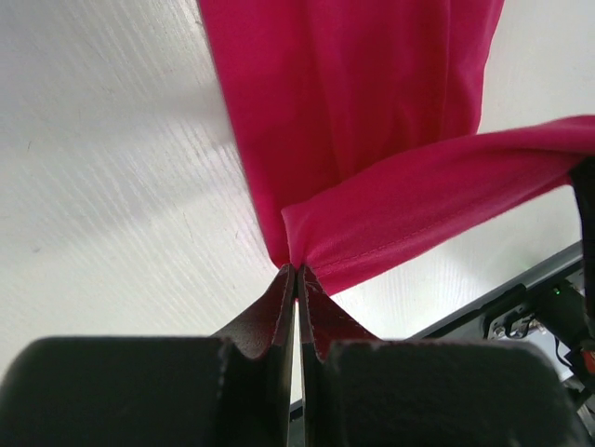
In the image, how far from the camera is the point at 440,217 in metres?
0.167

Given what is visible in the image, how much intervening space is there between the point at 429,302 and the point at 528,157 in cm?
23.9

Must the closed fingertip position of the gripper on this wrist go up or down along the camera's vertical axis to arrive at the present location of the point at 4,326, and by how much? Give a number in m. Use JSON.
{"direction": "down", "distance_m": 0.038}

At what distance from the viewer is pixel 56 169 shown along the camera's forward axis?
169 mm

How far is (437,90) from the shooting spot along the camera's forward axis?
0.210m

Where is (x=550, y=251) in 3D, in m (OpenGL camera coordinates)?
(0.287, -0.026, -0.413)

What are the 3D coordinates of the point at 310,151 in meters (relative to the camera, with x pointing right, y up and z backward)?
(0.006, 0.044, -0.207)

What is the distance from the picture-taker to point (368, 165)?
219 mm

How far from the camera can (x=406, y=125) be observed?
0.707 feet

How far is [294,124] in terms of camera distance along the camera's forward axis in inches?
7.65

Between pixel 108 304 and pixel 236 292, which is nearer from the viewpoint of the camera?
pixel 108 304

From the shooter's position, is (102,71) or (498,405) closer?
(498,405)

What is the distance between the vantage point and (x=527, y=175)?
0.542 ft

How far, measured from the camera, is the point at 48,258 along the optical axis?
7.62 inches

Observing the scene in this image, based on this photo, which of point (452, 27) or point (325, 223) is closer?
point (325, 223)

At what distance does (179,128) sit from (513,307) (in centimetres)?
45.9

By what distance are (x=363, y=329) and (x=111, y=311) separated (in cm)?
20.1

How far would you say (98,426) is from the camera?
0.028m

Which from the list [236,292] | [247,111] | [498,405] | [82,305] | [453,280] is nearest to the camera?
[498,405]

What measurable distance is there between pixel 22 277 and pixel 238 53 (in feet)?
0.535

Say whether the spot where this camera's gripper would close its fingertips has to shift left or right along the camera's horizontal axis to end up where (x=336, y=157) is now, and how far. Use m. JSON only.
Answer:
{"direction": "right", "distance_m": 0.023}

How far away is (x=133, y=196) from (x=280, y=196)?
81 mm

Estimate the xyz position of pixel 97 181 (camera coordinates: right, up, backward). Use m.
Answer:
(-0.100, 0.024, -0.179)

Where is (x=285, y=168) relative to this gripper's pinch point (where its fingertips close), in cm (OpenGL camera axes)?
(-0.6, 5.2, -6.0)

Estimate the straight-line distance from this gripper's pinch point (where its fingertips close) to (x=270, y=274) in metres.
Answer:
0.117

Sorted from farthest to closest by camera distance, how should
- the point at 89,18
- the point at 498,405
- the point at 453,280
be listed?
the point at 453,280 > the point at 89,18 > the point at 498,405

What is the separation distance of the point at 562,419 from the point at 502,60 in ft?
0.849
